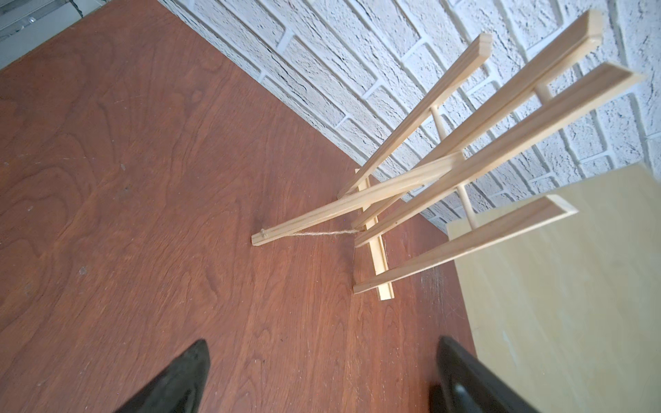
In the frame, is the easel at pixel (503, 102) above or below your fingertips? above
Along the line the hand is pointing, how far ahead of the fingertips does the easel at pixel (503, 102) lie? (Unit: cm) 16.1
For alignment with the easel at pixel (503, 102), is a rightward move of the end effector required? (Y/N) Y
